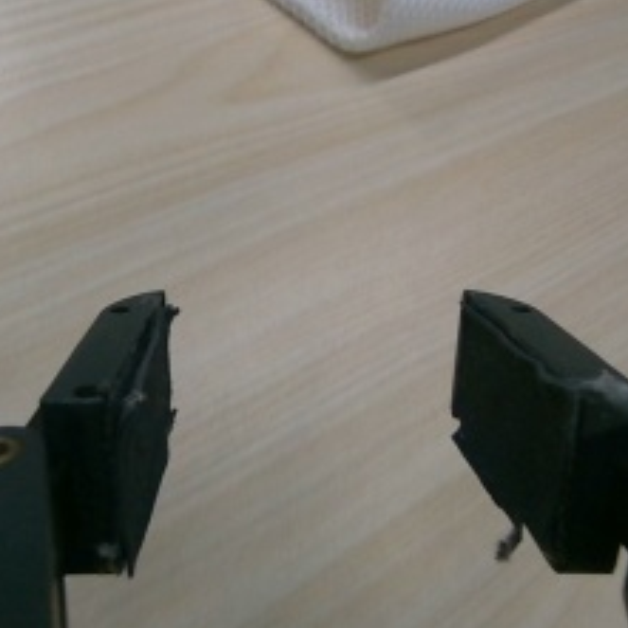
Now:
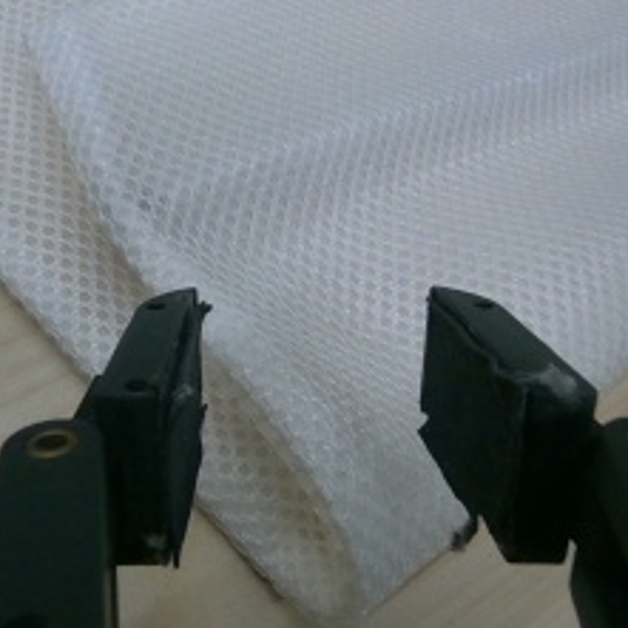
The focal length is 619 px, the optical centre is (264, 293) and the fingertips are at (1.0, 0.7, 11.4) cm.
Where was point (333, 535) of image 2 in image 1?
[384, 1]
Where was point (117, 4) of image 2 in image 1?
out of view
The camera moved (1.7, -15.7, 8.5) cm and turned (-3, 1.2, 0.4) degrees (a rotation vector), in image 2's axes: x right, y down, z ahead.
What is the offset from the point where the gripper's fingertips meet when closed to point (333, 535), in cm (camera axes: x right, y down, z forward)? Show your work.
In image 1: (384, 1)
Lens distortion: small
Corrected for the turn = (384, 1) rotated by (3, -1.2, -0.4) degrees = (371, -39)
Shift in y = -39 - 535 = -574 px
Pixels from centre = -39 - 293 = -332 px
Depth = (focal length × move down - pixels from centre × move ahead) / shift = (619 × (-15.7) - (-332) × 8.5) / (-574) = (-9718.3 - (-2822)) / (-574) = -6896.3 / (-574) = 12.0 cm
Right of the camera = (x - centre x) × depth / focal length = (333 - 264) × 12.0 / 619 = 1.3 cm
Down from the camera = (y - centre y) × depth / focal length = (535 - 293) × 12.0 / 619 = 4.7 cm
From the fingertips = (right, down, depth) - fingertips = (1.3, 4.7, 12.0) - (1.0, 0.7, 11.4) = (0.3, 4.0, 0.6) cm
Between the fingers? no
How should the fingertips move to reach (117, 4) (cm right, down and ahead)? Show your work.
In image 1: out of view, so can't triangulate
Depth ≈ 18.4 cm
Right of the camera = (x - centre x) × depth / focal length = (117 - 264) × 18.4 / 619 = -4.4 cm
Down from the camera = (y - centre y) × depth / focal length = (4 - 293) × 18.4 / 619 = -8.6 cm
From the fingertips = (right, down, depth) - fingertips = (-4.4, -8.6, 18.4) - (1.0, 0.7, 11.4) = (-5.4, -9.3, 7.0) cm
Between the fingers? no
